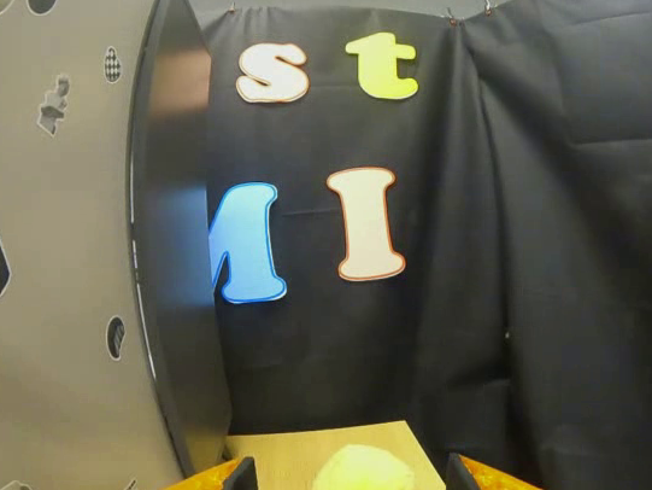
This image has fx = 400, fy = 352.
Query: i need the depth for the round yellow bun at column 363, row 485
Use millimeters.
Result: 423 mm.
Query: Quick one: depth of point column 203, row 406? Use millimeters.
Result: 491 mm.
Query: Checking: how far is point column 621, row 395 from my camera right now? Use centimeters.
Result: 56.6 cm.
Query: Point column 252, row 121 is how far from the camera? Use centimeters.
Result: 90.2 cm.
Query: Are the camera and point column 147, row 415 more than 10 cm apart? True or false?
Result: True.
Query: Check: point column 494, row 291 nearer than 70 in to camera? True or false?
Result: True.
